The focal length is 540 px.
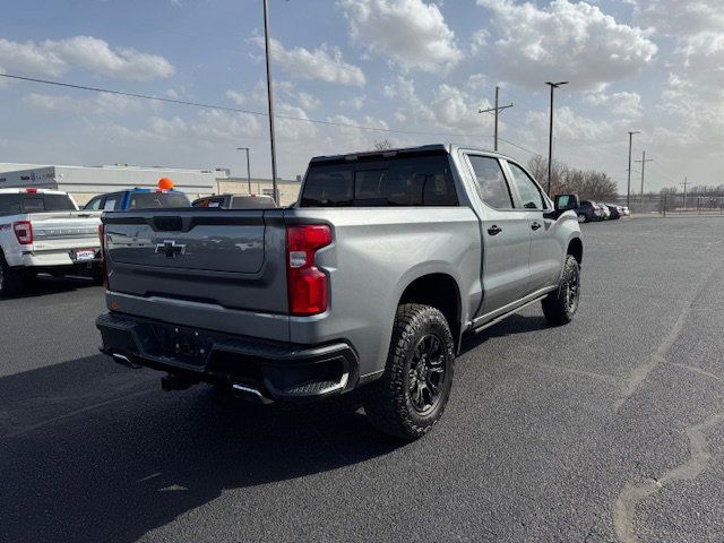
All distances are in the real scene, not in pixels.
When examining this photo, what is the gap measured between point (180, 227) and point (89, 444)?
1585 mm

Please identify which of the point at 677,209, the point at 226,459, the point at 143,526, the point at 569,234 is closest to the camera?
the point at 143,526

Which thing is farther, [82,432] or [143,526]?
[82,432]

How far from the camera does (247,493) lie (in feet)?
9.41

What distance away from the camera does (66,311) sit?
772cm

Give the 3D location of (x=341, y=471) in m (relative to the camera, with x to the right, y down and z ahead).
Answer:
(-0.12, 1.14, 3.08)

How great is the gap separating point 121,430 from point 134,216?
1474mm

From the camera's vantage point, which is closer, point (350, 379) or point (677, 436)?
point (350, 379)

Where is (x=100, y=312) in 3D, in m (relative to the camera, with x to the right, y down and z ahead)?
(-3.63, 0.57, 7.47)

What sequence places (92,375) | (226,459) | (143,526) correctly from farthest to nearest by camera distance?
(92,375) → (226,459) → (143,526)

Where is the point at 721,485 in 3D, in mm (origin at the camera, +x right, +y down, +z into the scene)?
(1877, 1120, 2818)

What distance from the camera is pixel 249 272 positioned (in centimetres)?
280

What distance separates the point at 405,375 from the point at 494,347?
8.26 feet

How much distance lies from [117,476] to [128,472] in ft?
0.21

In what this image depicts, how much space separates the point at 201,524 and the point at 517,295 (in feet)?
10.7

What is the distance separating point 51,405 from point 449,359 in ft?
10.0

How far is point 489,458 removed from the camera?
3.16 metres

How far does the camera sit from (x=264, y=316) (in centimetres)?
277

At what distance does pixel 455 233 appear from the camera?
3705mm

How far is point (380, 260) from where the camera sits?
2998mm

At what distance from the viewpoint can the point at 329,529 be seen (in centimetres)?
253

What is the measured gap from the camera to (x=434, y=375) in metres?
3.58
